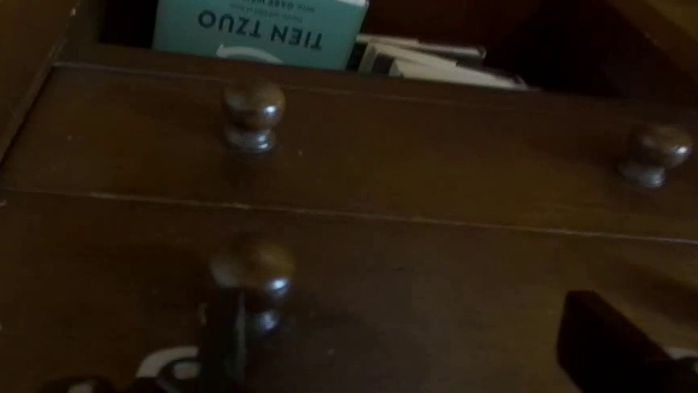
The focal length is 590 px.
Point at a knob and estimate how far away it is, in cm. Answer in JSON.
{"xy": [659, 151], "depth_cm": 26.5}
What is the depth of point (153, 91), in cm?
27.7
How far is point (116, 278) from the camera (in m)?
0.190
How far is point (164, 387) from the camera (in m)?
0.111
